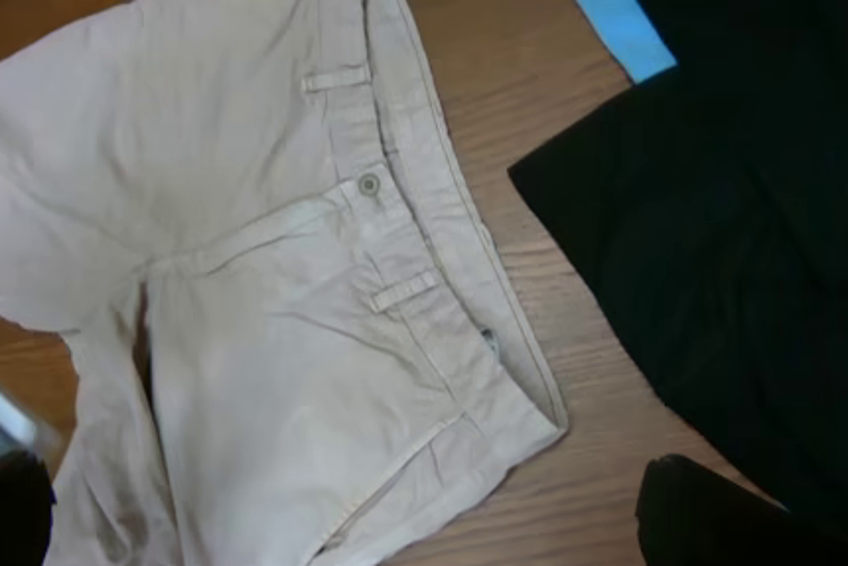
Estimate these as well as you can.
Range to the black garment at (754, 200)?
A: 18.2 cm
B: 12.4 cm
C: 38.8 cm
D: 26.6 cm
Answer:
C
Check: the black garment at (754, 200) lies to the left of the end effector?
A: No
B: Yes
Answer:
A
